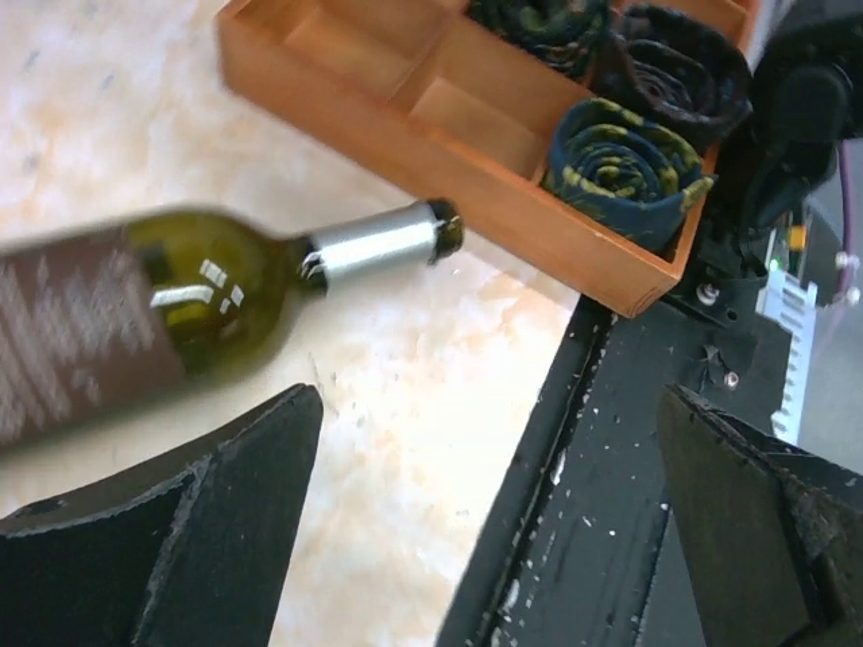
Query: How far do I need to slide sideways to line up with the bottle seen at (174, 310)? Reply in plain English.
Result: That's 10.3 cm left.
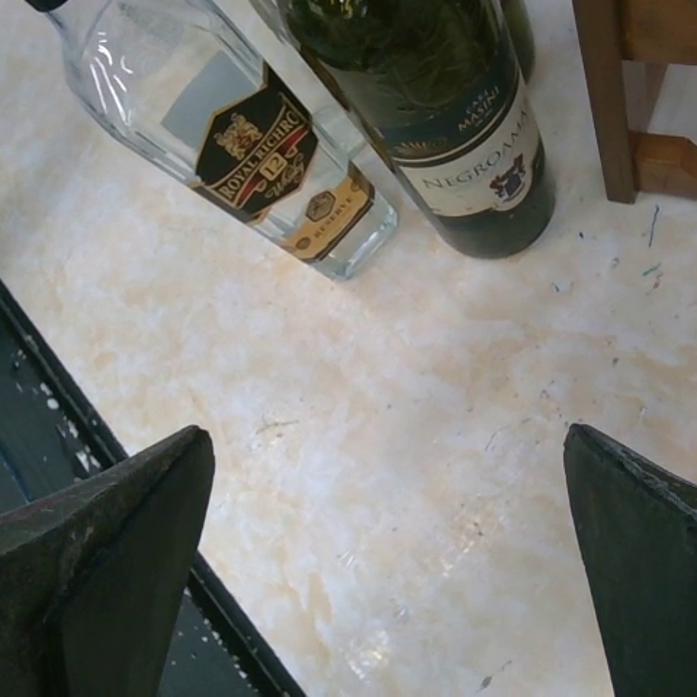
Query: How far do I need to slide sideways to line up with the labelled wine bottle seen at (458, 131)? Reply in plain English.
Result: That's 2.6 cm right.
